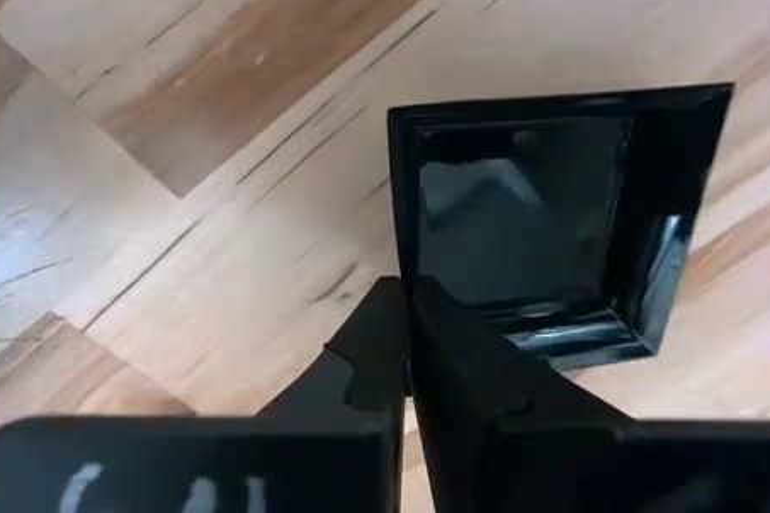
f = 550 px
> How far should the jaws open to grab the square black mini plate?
6.4 centimetres
